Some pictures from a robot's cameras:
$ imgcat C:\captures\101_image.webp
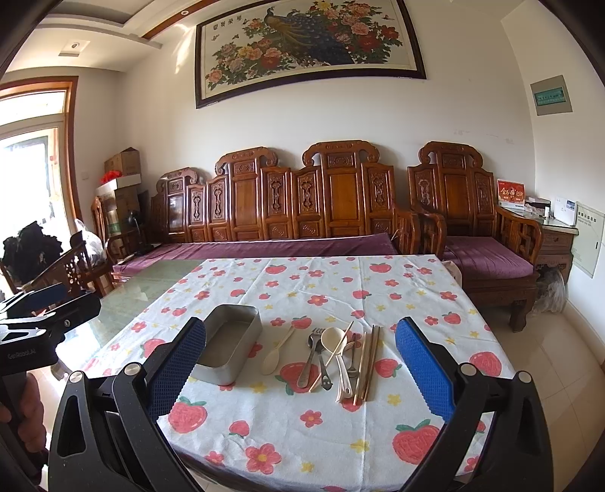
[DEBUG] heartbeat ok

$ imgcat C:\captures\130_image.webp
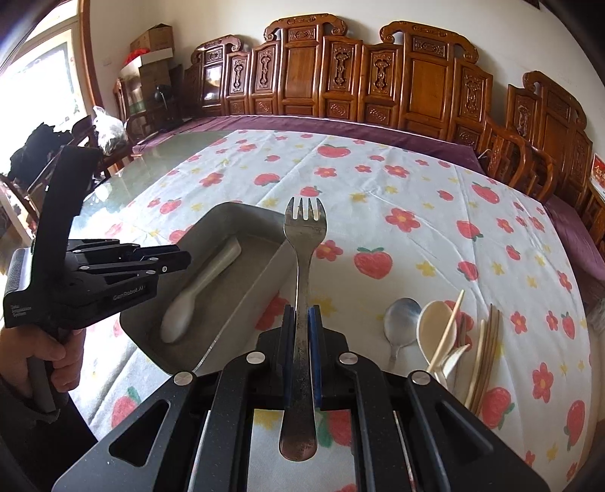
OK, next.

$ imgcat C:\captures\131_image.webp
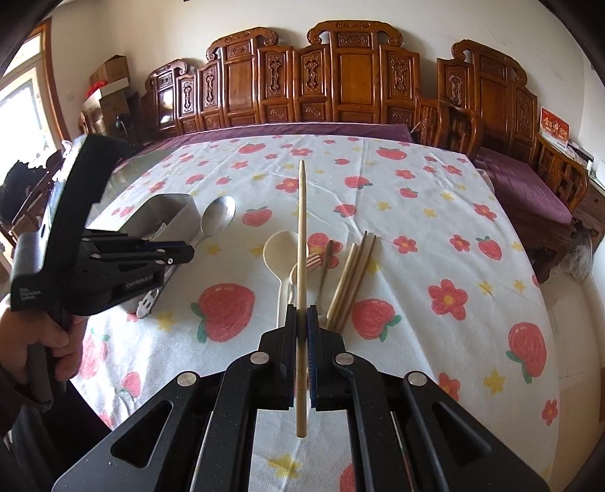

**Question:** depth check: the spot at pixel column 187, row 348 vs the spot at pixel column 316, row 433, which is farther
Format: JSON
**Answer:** {"result": "spot at pixel column 187, row 348"}

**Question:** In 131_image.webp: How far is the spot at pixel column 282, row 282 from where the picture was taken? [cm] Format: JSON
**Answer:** {"result_cm": 27.0}

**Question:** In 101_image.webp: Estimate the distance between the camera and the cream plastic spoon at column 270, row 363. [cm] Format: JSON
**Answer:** {"result_cm": 43.9}

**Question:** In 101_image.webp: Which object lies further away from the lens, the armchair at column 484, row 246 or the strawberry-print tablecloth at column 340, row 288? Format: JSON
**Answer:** {"result": "armchair"}

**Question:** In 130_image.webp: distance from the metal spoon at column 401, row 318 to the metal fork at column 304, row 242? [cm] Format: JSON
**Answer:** {"result_cm": 14.2}

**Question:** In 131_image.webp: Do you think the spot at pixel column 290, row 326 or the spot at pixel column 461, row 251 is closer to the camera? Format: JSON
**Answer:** {"result": "spot at pixel column 290, row 326"}

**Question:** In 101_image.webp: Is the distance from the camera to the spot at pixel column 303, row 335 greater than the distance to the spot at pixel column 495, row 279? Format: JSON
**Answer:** {"result": false}

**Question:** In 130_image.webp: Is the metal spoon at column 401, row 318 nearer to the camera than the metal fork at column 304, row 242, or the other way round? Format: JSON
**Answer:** {"result": "metal fork"}

